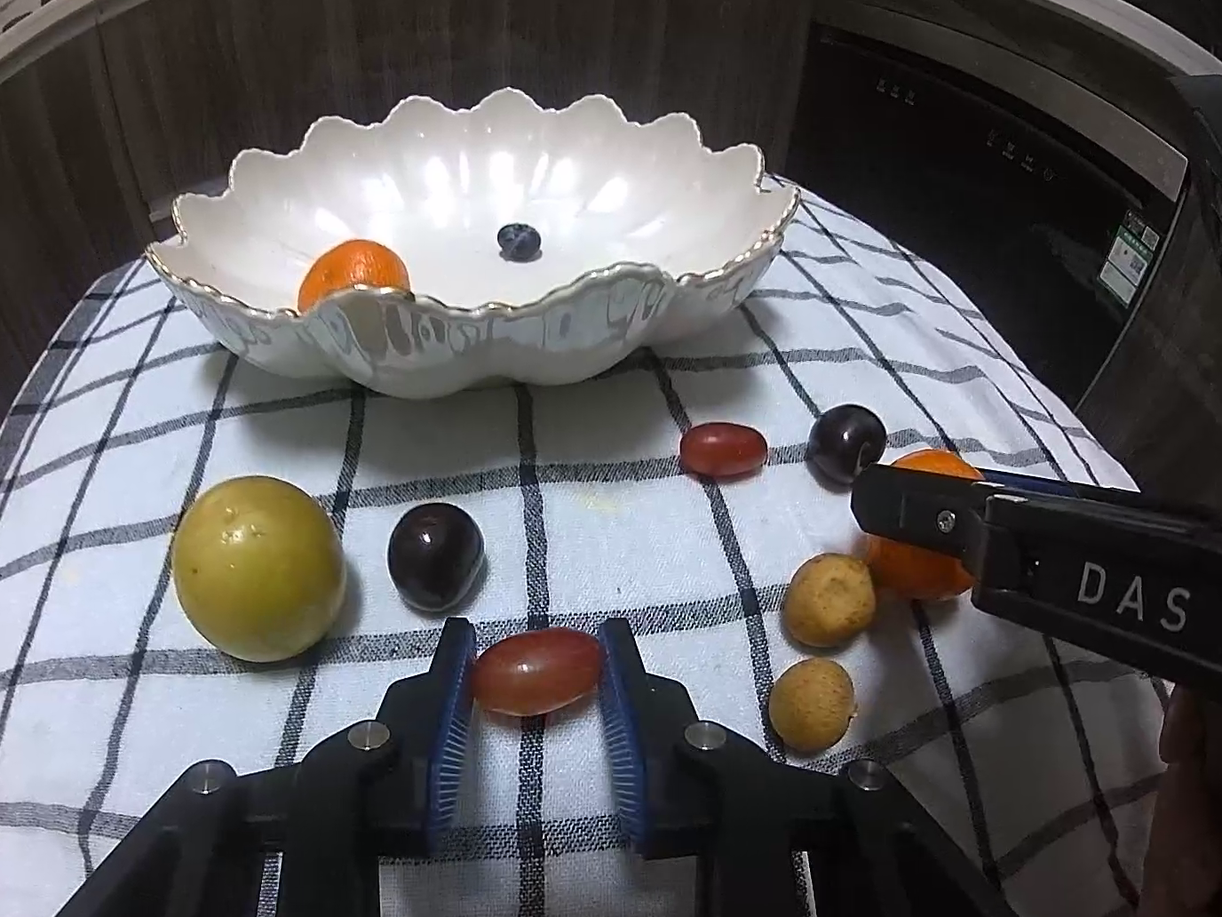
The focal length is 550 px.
Suppose a depth sensor read the blueberry as exactly as far away as the dark plum, and the reading for the dark plum was accurate. Was the reading for the blueberry too low or too high? too low
If the picture were flipped upside down, would the green fruit at x=258, y=580 be below the blueberry? no
If someone named the wrong side of the green fruit at x=258, y=580 for the red grape at x=538, y=673 from the camera's view, which side would a correction say: left or right? right
With two side-by-side cameras at this spot, which would have the smaller pixel offset between views: the blueberry or the green fruit at x=258, y=580? the blueberry
To touch the red grape at x=538, y=673 and then the green fruit at x=258, y=580, should the gripper travel to the left or right? left
